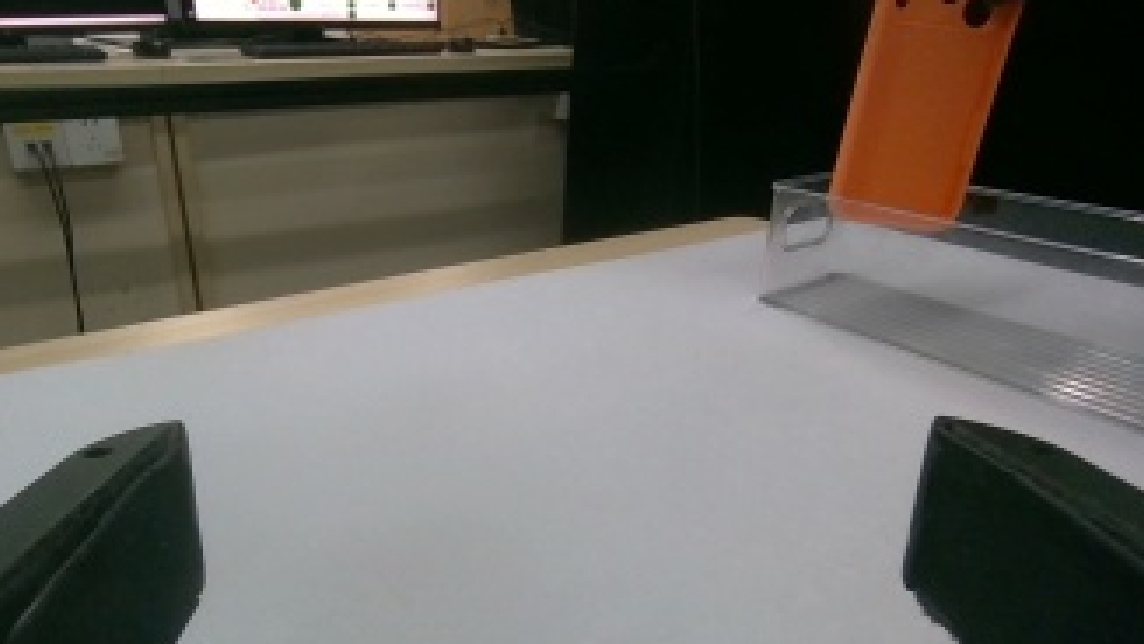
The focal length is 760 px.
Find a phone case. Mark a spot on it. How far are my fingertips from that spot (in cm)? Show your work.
Where the fingertips would meet: pixel (546, 446), depth ~ 11.2 cm
Phone case: pixel (935, 47), depth ~ 40.7 cm
Ahead = object depth - fingertip depth = 40.7 - 11.2 = 29.5 cm
Right of the fingertips ~ 23.9 cm
Down from the fingertips ~ -19.9 cm
Straight-line distance = sqrt(ahead**2 + right**2 + down**2) = sqrt(29.5**2 + 23.9**2 + (-19.9)**2) = 42.9 cm
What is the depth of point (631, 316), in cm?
44.5
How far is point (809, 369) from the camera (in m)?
0.39
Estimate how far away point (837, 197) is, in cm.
41.4
